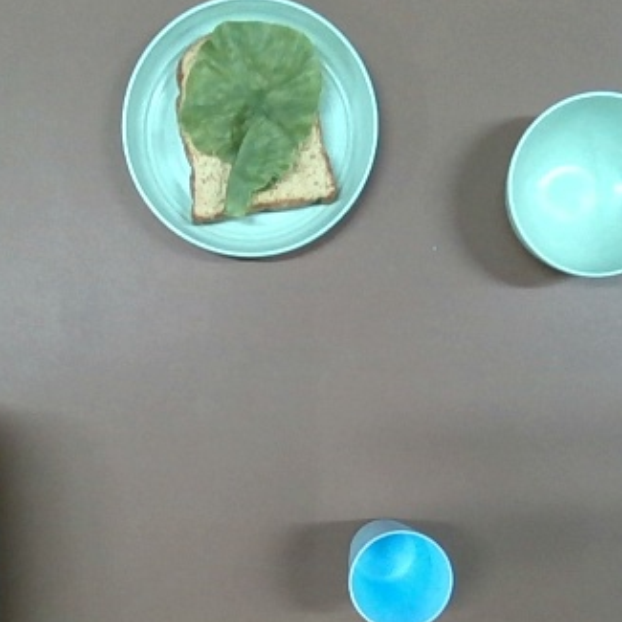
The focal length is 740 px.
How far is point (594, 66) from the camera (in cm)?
59.3
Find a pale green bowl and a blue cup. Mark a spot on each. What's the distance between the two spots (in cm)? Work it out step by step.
Pale green bowl: at (596, 190), depth ≈ 58.8 cm
Blue cup: at (400, 575), depth ≈ 61.2 cm
Offset across the image ≈ 34.6 cm
Depth offset = 61.2 - 58.8 = 2.4 cm
Total distance = √(offset across the image² + depth offset²) = √(34.6² + 2.4²) = 34.7 cm
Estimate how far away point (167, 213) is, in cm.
59.1
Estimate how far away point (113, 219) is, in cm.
60.7
